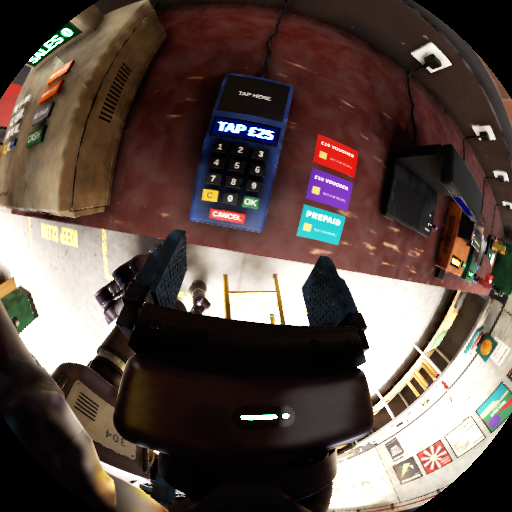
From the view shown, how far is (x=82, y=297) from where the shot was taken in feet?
3.910

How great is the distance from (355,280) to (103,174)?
1.628 metres

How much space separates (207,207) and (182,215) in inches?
2.42

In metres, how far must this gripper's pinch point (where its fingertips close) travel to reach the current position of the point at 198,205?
0.152

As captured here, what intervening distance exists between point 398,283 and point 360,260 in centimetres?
169.6

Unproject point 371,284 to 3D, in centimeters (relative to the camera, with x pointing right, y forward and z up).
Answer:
(104.6, 139.5, -25.8)

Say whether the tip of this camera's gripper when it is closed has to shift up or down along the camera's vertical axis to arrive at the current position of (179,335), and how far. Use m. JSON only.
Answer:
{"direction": "down", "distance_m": 0.022}

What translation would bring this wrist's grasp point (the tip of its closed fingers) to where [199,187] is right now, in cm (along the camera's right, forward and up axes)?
(-7.4, 9.9, 10.0)

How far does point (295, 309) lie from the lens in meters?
1.384

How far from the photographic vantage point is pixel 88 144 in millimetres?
144

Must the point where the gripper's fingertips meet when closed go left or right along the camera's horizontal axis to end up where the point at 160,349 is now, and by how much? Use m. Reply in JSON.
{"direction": "left", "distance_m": 0.028}

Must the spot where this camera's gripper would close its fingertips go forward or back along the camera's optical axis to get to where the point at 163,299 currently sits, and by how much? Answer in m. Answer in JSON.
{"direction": "back", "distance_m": 0.046}

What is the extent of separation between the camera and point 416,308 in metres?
1.632

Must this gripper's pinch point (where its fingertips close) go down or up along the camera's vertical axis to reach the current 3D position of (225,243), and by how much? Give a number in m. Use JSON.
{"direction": "up", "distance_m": 0.026}

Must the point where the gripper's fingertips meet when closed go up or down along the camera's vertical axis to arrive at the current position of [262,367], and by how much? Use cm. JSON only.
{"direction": "down", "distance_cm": 3.2}

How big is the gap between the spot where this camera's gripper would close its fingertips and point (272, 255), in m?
0.180

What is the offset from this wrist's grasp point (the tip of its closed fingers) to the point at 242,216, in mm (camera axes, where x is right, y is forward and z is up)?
(-15, 110, 59)

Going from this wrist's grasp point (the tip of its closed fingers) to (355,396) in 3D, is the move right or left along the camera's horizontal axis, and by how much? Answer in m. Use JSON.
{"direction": "right", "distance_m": 0.041}

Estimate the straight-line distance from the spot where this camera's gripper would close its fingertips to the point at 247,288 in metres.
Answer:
1.178

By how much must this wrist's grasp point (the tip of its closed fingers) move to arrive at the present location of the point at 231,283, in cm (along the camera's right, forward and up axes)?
(-17.0, 113.1, -18.9)
